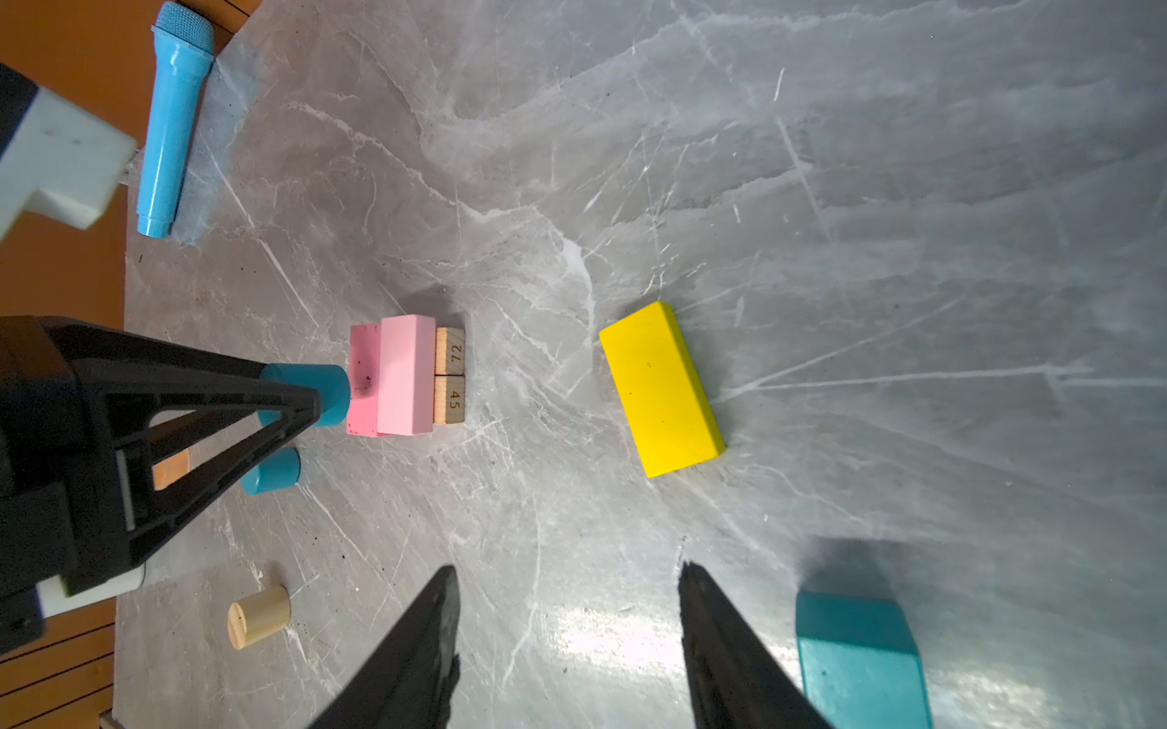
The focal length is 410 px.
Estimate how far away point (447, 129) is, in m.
0.26
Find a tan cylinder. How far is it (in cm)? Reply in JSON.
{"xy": [261, 613], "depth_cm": 30.2}
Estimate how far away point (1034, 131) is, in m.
0.12
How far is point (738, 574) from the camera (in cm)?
15.7
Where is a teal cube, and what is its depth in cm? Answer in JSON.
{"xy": [865, 689], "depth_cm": 11.2}
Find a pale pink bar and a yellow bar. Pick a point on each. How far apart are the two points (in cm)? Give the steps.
Pale pink bar: at (407, 332), depth ≈ 21.9 cm
Yellow bar: at (658, 383), depth ≈ 16.1 cm
Difference across the image ≈ 12.4 cm
Depth difference = 21.9 − 16.1 = 5.8 cm
Straight-line distance = √(difference across the image² + depth difference²) = √(12.4² + 5.8²) = 13.7 cm
